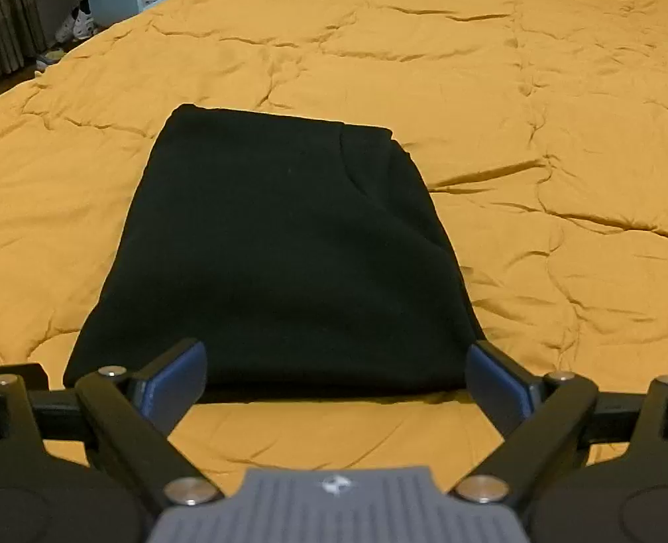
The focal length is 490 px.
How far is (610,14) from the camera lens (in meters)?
1.045

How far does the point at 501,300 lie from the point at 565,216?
0.153m

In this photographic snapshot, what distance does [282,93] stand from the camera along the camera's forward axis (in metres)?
0.635

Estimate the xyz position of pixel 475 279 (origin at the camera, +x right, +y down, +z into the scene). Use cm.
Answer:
(11.4, 0.7, 39.3)

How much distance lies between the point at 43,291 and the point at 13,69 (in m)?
2.615

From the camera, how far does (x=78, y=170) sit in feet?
1.592

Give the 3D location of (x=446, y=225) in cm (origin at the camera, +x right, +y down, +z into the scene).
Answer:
(10.2, -4.1, 44.4)

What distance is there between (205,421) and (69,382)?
9.1 cm

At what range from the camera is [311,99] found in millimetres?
620

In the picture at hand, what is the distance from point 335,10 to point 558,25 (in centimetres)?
51.1

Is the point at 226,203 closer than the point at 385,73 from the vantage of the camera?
Yes

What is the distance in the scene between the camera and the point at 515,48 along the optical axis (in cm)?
81.2

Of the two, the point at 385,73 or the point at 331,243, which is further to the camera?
the point at 385,73

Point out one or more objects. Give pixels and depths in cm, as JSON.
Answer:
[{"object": "yellow quilt", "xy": [609, 128], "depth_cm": 58.5}]

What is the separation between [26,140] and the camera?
21.01 inches

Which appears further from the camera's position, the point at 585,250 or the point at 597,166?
the point at 597,166

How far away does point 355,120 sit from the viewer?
0.578 m

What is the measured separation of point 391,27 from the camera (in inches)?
34.38
